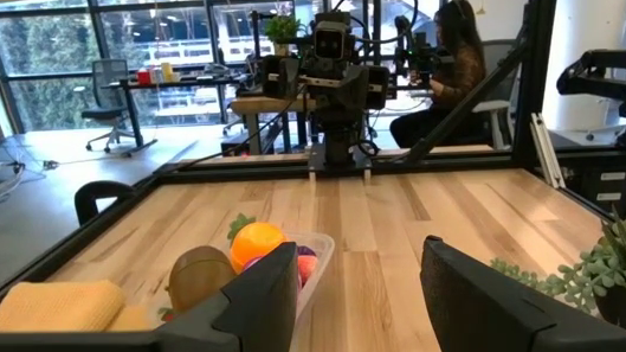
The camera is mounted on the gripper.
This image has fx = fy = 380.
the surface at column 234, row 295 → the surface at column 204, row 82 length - 3.894 meters
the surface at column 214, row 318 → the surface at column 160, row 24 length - 4.600 meters
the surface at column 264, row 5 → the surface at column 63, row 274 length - 3.970 meters
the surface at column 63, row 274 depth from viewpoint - 0.469 meters
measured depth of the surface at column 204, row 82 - 3.716 meters
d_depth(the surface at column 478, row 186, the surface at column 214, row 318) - 0.595 meters
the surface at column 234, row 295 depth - 0.071 meters
